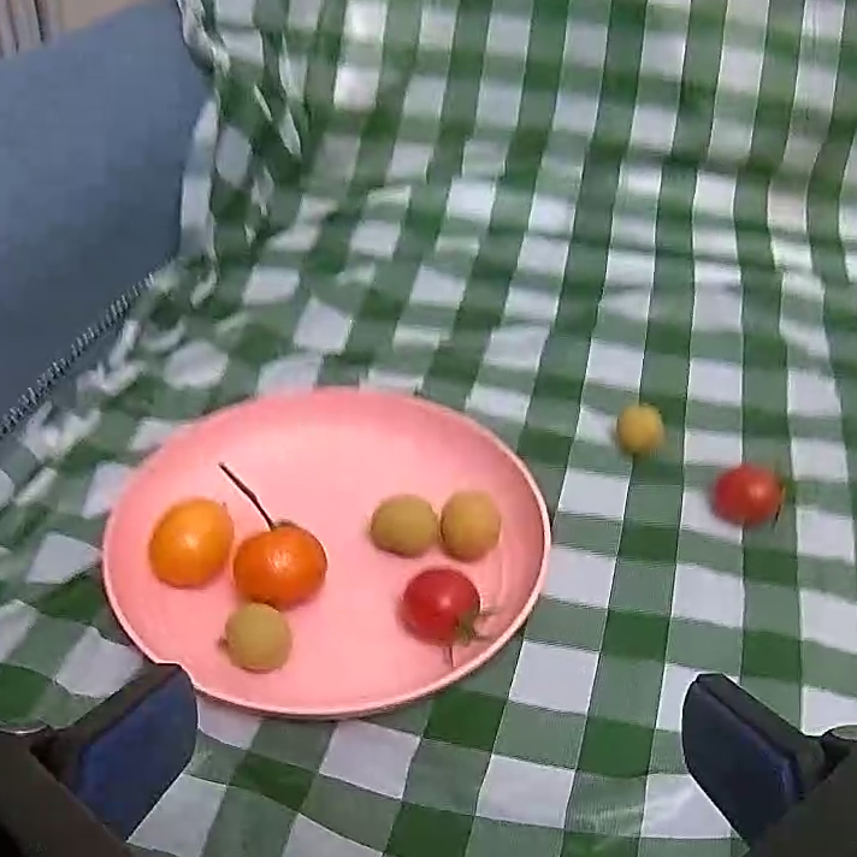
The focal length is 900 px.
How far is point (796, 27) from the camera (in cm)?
60.8
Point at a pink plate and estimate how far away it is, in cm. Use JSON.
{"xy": [320, 436], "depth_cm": 47.2}
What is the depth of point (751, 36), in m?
0.620
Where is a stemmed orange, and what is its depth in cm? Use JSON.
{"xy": [278, 566], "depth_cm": 37.3}
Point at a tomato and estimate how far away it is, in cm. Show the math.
Position in the image: (441, 602)
Edges: (401, 600), (479, 613)
Span in pixels = √((479 - 401)² + (613 - 600)²) = 79 px
True span ≈ 3.3 cm
Distance from the camera = focal length × true span / span in pixels = 900 × 3.3 / 79 = 37.6 cm
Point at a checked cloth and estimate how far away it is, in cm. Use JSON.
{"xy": [813, 207], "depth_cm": 67.6}
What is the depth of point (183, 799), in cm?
30.6
